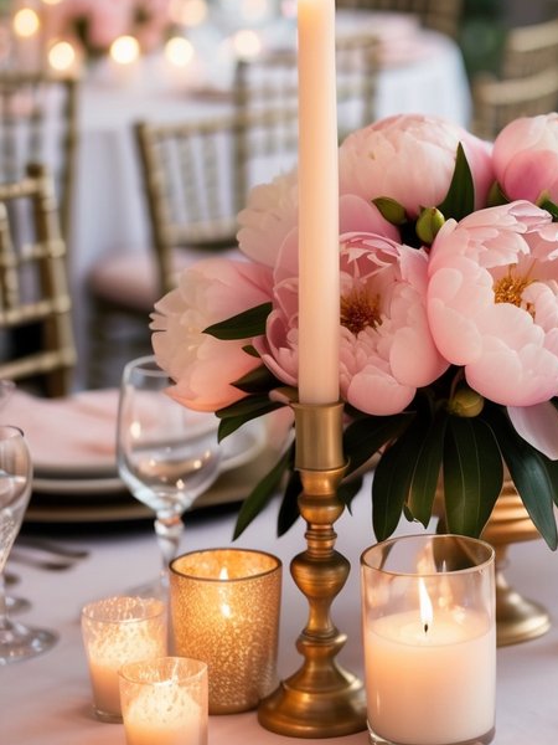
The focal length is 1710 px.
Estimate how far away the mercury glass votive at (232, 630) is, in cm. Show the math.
Endpoints: (225, 548), (225, 714)
Real size ≈ 10.2 cm
Size in pixels = 714 − 548 = 166 px
Depth = focal length × real size / size in pixels = 1710 × 10.2 / 166 = 105.1 cm
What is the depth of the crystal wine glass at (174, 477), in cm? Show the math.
Endpoints: (137, 359), (166, 599)
Real size ≈ 17.8 cm
Size in pixels = √((166 − 137)² + (599 − 359)²) = 242 px
Depth = focal length × real size / size in pixels = 1710 × 17.8 / 242 = 125.8 cm
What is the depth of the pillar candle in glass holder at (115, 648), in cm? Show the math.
Endpoints: (119, 595), (119, 722)
Real size ≈ 7.8 cm
Size in pixels = 722 − 595 = 127 px
Depth = focal length × real size / size in pixels = 1710 × 7.8 / 127 = 105.0 cm
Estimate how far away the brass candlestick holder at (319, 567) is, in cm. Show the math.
Endpoints: (312, 404), (310, 740)
Real size ≈ 20.2 cm
Size in pixels = √((312 − 310)² + (740 − 404)²) = 336 px
Depth = focal length × real size / size in pixels = 1710 × 20.2 / 336 = 102.8 cm
